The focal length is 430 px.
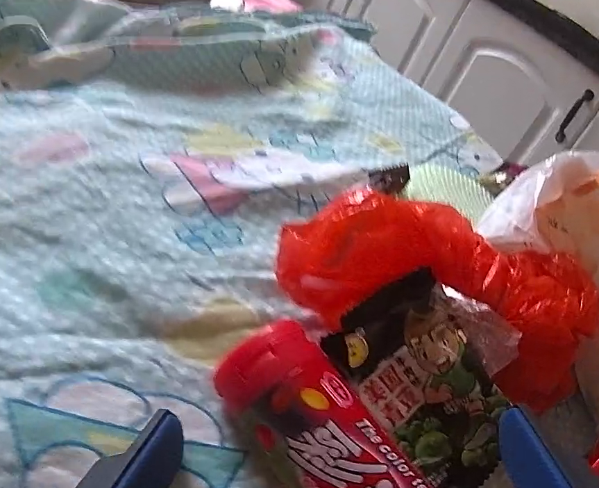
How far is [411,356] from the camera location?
0.441ft

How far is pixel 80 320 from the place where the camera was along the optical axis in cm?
13.1

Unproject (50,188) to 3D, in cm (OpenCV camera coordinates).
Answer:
(-10.9, -2.7, 16.4)

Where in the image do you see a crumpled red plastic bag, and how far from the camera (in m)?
(441, 279), 0.141 m

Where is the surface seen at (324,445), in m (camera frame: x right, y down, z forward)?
(0.006, 0.054, 0.106)

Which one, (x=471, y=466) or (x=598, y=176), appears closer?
(x=471, y=466)

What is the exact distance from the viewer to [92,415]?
0.363 ft

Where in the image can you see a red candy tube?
[344,464]

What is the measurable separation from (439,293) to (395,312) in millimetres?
16

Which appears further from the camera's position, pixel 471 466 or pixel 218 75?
pixel 218 75

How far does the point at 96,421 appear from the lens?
11.0 centimetres

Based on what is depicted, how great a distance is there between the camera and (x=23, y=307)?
0.413ft

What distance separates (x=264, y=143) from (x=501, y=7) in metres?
0.815

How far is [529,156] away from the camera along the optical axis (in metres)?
0.784

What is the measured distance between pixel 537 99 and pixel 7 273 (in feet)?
2.952

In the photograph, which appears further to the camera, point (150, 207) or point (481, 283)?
point (150, 207)

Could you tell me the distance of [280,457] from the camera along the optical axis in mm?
110

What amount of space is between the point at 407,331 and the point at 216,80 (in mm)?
229

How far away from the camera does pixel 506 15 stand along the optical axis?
75.7 centimetres

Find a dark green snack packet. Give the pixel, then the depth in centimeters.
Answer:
(427,397), 13.1 centimeters
